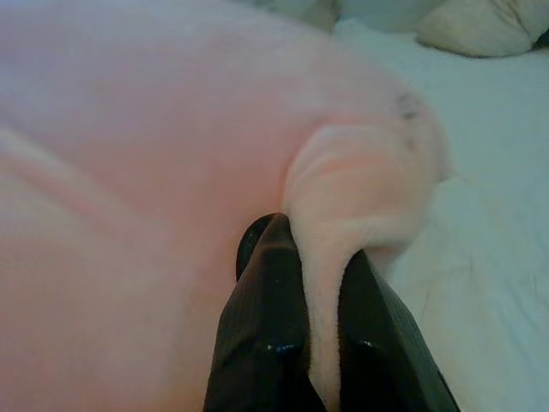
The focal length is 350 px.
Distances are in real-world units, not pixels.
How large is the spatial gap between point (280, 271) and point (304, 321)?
11 millimetres

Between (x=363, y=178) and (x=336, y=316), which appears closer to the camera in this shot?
(x=336, y=316)

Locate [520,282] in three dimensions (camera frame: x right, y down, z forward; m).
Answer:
(0.214, 0.068, 0.300)

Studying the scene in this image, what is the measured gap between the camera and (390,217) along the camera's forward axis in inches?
3.18

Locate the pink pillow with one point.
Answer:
(129, 155)

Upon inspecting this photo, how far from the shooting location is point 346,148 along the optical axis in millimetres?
100

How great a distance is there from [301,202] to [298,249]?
1.5 centimetres

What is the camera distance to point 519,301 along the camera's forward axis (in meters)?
0.285

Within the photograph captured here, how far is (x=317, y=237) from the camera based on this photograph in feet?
0.228

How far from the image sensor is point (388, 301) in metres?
0.060

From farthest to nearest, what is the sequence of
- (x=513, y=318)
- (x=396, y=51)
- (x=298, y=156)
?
(x=396, y=51) > (x=513, y=318) > (x=298, y=156)

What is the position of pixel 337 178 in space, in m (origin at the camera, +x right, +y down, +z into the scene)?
(0.016, -0.007, 0.088)

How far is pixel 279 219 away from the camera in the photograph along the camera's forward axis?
8.1 centimetres

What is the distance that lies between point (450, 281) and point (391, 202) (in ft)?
0.838

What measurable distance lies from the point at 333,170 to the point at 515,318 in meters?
0.271

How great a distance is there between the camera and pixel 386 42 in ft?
2.782

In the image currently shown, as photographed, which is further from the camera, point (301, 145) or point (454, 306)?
point (454, 306)

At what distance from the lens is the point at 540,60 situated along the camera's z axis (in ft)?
2.623
